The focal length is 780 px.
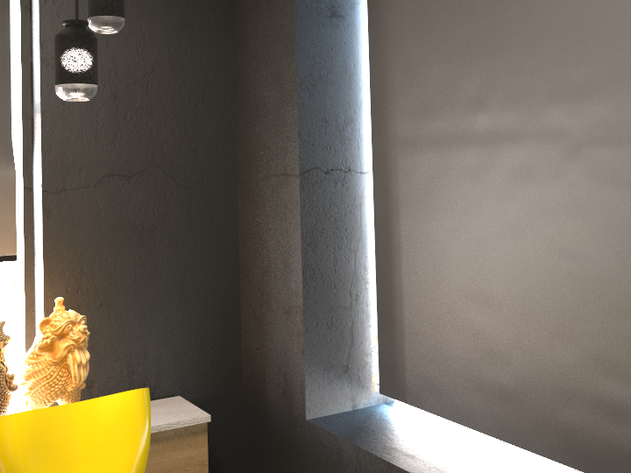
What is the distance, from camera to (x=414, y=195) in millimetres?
3792

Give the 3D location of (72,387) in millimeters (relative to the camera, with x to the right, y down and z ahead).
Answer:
(-1097, 678, 3543)

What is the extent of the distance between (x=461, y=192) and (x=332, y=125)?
2.62ft

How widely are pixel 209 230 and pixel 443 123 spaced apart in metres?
1.50

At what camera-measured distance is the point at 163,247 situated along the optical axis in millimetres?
4220

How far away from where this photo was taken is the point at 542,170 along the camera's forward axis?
3.12 m

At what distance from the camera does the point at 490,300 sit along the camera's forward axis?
343 centimetres

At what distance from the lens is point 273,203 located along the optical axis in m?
4.10

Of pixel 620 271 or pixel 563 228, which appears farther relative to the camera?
pixel 563 228

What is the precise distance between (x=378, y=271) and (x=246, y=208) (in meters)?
0.83

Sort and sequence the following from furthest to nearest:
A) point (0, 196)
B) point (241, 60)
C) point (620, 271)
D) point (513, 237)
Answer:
point (241, 60)
point (0, 196)
point (513, 237)
point (620, 271)

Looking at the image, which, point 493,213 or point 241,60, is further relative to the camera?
point 241,60

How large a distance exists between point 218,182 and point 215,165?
97 mm

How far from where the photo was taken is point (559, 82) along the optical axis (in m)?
3.01

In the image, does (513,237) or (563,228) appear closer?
(563,228)

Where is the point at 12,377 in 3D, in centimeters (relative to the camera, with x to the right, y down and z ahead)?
(-136, 63, 350)

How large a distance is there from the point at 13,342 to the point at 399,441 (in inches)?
85.5

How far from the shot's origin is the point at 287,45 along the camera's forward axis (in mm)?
3866

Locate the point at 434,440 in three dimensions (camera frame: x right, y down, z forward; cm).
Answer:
(53, 91, 367)

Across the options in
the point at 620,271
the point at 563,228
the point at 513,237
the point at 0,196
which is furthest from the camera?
the point at 0,196

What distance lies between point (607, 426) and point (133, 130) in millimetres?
2624

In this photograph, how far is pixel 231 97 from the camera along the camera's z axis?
4.38m

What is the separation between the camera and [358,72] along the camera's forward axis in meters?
4.02
